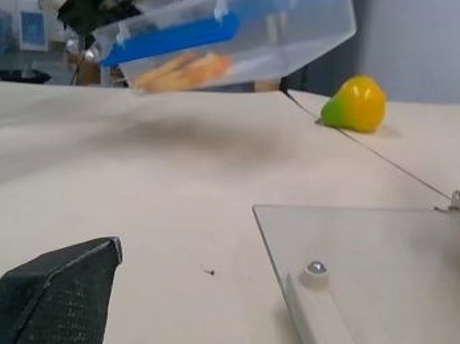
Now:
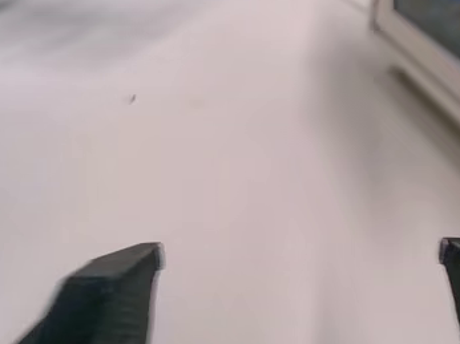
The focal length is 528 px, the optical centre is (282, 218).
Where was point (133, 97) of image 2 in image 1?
[213, 265]
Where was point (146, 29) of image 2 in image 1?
[220, 191]
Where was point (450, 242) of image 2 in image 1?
on the gripper
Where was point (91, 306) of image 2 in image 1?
on the gripper
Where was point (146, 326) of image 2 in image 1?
on the gripper
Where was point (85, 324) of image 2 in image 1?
on the gripper
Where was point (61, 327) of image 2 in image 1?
on the gripper
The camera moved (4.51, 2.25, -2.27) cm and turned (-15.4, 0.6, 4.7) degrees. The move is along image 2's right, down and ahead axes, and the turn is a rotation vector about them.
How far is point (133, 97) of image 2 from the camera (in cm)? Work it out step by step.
In image 1: (213, 265)
Lens distortion: small
With the camera's turn undone = (213, 265) rotated by (15.4, -0.6, -4.7) degrees = (205, 128)
Parallax in x = 205 − 133 = 72 px
Pixels from centre = 205 − 282 = -77 px
Depth = (focal length × move right − pixels from centre × move ahead) / parallax = (528 × 4.51 − (-77) × (-2.27)) / 72 = (2381.28 − 174.79) / 72 = 2206.49 / 72 = 30.6 cm
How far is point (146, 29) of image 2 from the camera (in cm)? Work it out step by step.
In image 1: (220, 191)
Lens distortion: small
With the camera's turn undone = (220, 191) rotated by (15.4, -0.6, -4.7) degrees = (203, 49)
Parallax in x = 203 − 146 = 57 px
Pixels from centre = 203 − 282 = -79 px
Depth = (focal length × move right − pixels from centre × move ahead) / parallax = (528 × 4.51 − (-79) × (-2.27)) / 57 = (2381.28 − 179.33) / 57 = 2201.95 / 57 = 38.6 cm
